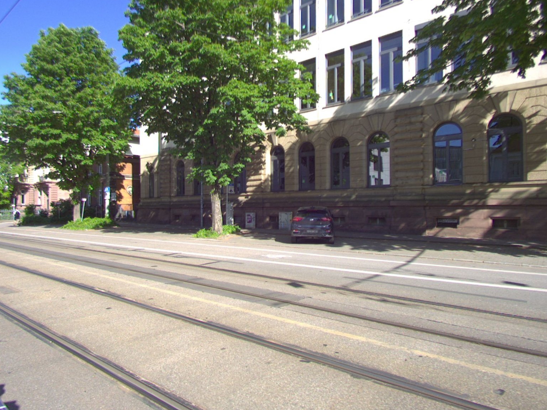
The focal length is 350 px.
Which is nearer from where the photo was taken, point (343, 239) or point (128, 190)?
point (343, 239)

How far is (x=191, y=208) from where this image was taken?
27.9 m

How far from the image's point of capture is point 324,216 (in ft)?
47.7

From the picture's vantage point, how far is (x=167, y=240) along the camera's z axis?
16.9m

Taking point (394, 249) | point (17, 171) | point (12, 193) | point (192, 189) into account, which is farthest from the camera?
point (12, 193)

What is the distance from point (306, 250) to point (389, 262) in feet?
11.8

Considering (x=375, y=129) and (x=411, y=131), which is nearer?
(x=411, y=131)

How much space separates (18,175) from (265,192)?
40.1m

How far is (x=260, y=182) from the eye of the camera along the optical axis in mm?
23667

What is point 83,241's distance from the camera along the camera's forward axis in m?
16.1

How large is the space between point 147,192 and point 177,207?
6495mm

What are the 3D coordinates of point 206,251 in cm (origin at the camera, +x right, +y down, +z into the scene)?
(-232, 156, 1219)

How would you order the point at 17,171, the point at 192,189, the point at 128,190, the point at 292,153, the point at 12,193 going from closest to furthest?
the point at 292,153 < the point at 192,189 < the point at 128,190 < the point at 17,171 < the point at 12,193

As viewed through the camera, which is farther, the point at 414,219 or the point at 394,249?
the point at 414,219

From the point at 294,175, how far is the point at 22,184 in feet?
155

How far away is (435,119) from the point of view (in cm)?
1751

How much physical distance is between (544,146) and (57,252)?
19028 millimetres

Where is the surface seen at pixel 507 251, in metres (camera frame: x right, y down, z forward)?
(7.63, 1.47, 12.14)

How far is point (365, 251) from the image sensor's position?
12421mm

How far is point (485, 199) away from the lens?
16.1 meters

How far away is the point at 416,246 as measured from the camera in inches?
541

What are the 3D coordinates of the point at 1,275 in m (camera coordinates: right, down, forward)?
(-5.99, 1.52, 7.46)

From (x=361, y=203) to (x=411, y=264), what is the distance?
32.5 feet
